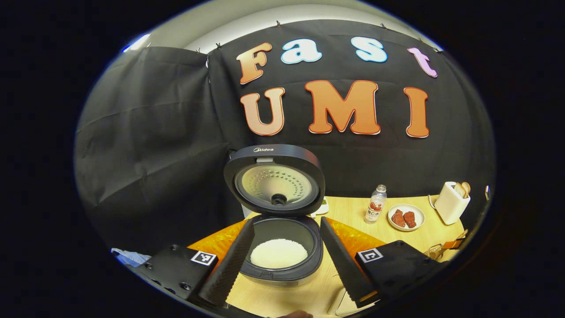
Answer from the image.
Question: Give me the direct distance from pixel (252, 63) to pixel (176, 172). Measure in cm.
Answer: 85.6 cm

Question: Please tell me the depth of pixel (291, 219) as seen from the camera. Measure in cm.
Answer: 38.1 cm

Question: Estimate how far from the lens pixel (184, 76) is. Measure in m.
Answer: 0.596 m

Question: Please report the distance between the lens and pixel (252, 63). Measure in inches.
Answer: 26.2 in

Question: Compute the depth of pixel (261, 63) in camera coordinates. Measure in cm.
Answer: 64.5 cm

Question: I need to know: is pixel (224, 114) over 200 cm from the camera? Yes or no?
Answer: no

